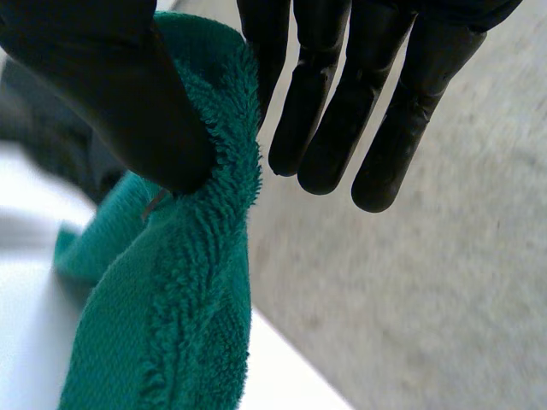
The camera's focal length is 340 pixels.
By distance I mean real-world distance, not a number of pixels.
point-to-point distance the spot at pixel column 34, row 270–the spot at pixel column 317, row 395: 50.7 cm.
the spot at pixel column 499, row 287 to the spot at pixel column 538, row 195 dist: 17.5 cm.
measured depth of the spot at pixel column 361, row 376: 66.0 cm.
